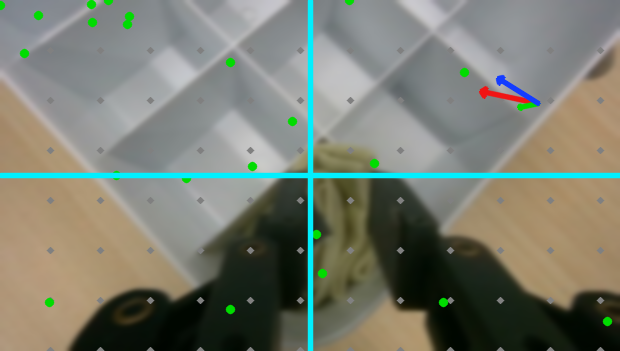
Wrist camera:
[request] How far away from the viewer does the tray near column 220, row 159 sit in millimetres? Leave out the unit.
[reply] 196
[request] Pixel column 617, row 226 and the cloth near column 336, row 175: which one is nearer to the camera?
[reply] cloth near column 336, row 175
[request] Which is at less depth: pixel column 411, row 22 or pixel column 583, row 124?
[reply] pixel column 411, row 22
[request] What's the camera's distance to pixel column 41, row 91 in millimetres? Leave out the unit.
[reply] 136
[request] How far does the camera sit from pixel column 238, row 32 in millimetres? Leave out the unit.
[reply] 214
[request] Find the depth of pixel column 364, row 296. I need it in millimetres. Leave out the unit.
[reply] 122
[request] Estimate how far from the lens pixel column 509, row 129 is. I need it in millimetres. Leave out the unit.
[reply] 146
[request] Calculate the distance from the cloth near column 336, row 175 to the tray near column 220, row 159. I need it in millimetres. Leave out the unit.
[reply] 95
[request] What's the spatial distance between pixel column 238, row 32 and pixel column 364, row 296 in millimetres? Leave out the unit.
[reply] 183
